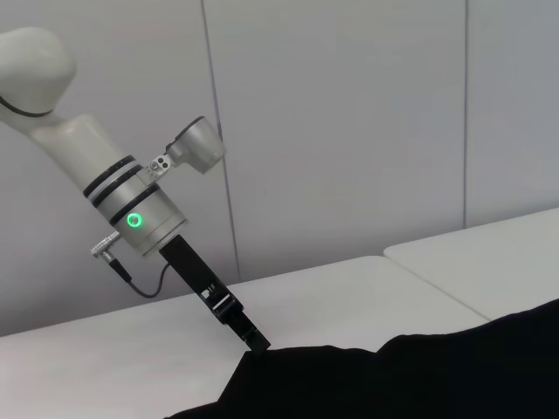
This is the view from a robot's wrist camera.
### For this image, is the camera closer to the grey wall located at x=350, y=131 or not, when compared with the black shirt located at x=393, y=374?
no

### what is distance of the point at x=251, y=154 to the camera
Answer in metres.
0.766 m

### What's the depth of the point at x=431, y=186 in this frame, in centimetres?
85.3 cm

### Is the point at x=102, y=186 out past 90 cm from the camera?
no

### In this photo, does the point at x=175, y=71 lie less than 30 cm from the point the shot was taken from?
no

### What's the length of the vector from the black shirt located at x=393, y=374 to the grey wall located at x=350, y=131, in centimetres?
40.1 cm

